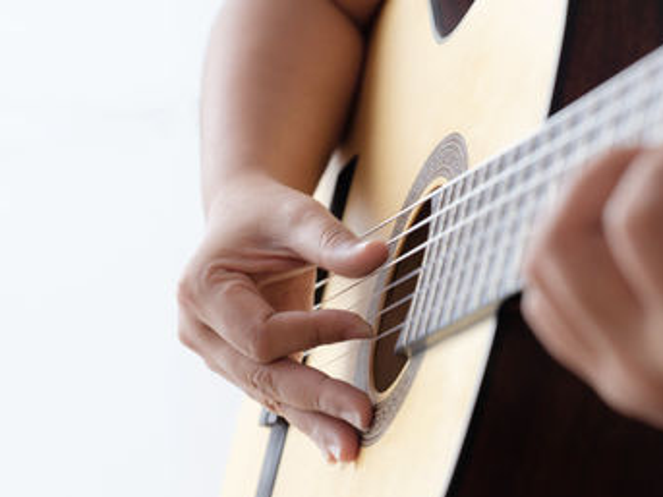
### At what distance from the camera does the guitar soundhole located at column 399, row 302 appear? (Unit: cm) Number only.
78.0

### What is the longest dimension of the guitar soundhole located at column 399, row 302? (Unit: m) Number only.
0.098

